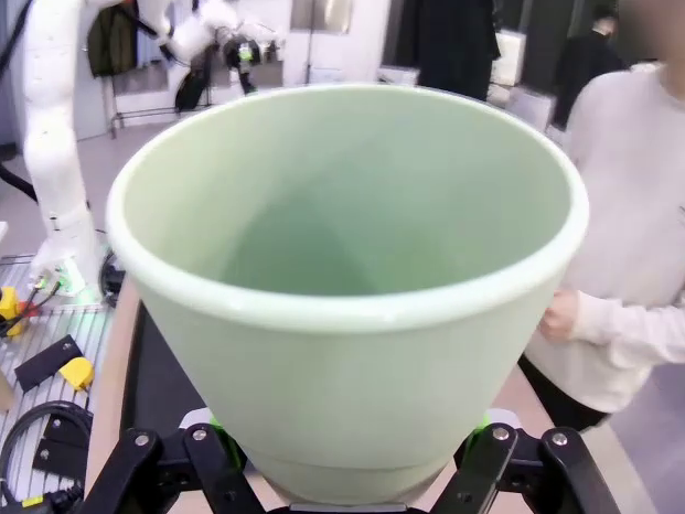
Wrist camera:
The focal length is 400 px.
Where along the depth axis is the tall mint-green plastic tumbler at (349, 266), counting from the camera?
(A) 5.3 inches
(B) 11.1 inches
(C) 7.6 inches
A

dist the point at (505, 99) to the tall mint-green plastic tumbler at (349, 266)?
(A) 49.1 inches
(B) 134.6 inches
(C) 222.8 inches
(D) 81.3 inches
B

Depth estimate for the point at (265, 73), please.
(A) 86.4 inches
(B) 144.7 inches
B

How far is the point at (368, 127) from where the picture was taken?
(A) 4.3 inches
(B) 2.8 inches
A

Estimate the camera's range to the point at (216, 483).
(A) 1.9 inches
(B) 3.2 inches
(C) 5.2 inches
B

